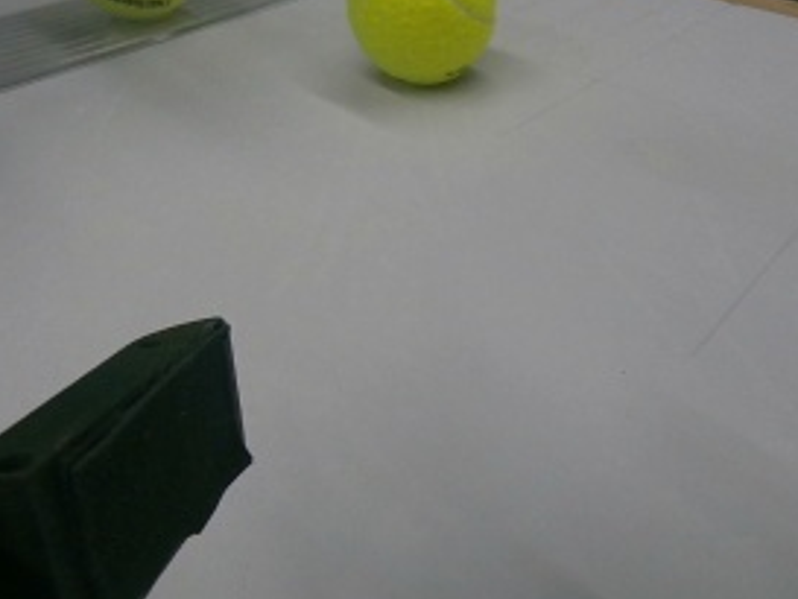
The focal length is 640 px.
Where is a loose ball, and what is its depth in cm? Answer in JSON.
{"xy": [422, 21], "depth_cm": 25.9}
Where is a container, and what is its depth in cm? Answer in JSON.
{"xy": [54, 39], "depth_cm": 33.0}
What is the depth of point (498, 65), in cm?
31.4
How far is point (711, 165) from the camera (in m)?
0.249
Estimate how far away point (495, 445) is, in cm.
15.3
